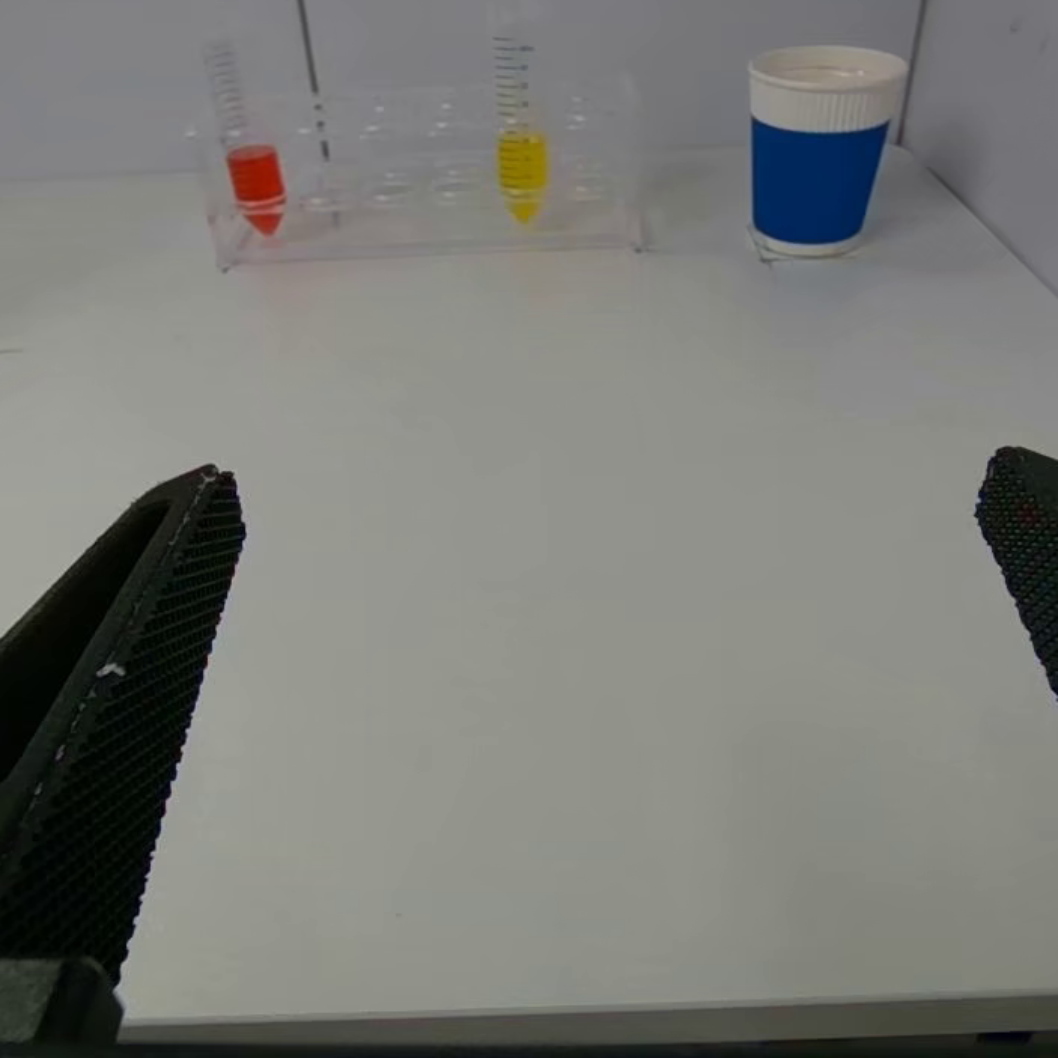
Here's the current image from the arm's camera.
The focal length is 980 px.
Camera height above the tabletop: 214 millimetres
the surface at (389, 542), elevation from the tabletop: 0 millimetres
